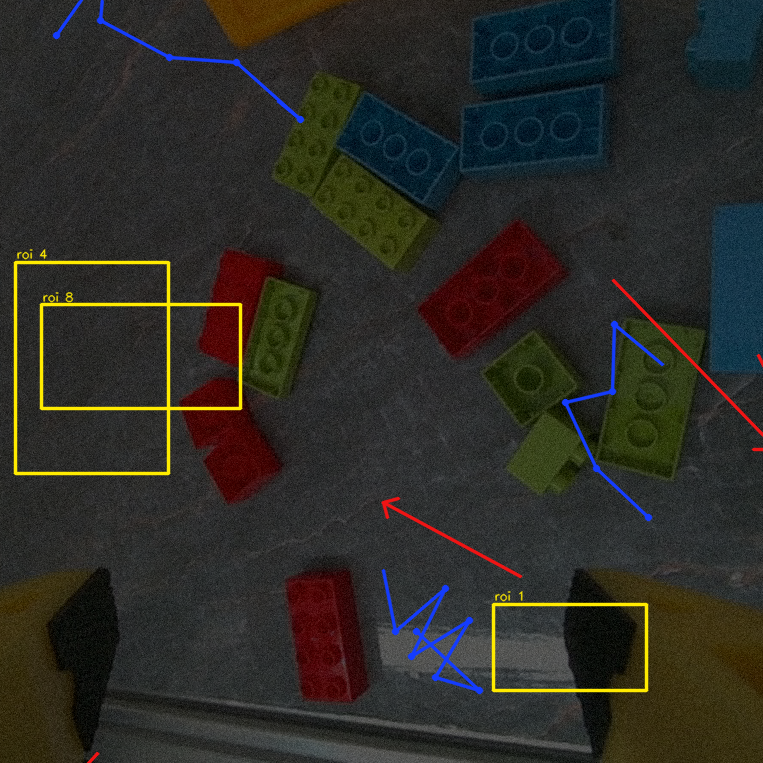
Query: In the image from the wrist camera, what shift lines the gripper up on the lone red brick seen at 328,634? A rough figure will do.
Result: Left: 5 millimetres; down: 216 millimetres.
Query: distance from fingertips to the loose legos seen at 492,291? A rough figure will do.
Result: 241 millimetres.
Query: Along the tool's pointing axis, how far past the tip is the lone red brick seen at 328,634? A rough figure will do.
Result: 180 millimetres.
